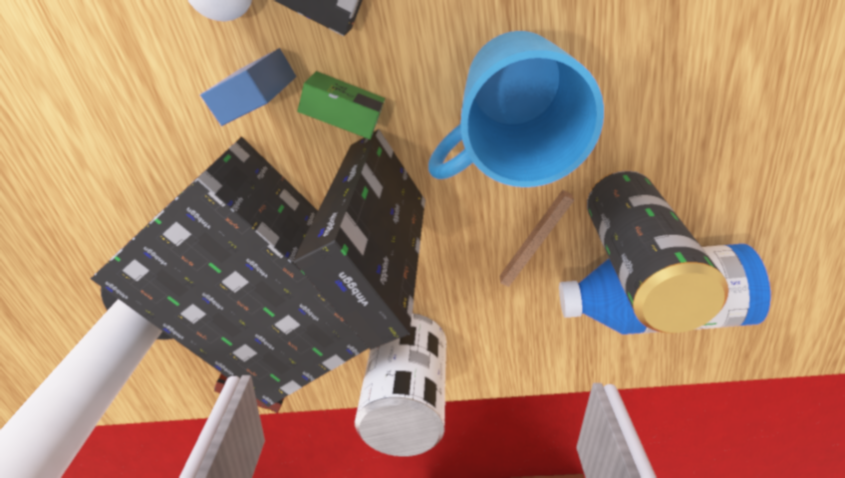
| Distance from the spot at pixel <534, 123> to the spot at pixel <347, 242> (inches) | 7.2 |
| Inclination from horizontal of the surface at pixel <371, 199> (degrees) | 90 |
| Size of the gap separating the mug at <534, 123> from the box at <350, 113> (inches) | 1.7 |
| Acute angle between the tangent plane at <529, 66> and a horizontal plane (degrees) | 0 |
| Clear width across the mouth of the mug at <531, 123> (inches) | 2.8 |
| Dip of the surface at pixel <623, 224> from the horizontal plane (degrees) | 90 |
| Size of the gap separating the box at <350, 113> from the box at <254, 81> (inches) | 0.5 |
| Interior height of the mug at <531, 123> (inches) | 3.5 |
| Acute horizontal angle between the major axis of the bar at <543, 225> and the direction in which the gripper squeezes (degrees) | 65 |
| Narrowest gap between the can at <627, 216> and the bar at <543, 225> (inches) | 0.5 |
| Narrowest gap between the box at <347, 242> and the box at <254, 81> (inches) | 2.5 |
